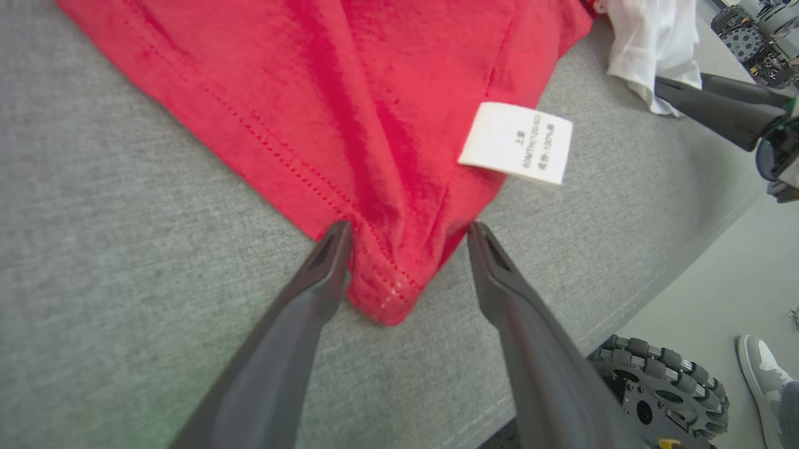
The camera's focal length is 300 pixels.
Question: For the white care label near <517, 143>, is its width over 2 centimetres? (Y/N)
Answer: Y

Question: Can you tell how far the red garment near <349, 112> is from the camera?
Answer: 9.7 centimetres

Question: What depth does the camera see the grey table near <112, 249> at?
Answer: 7.0 centimetres

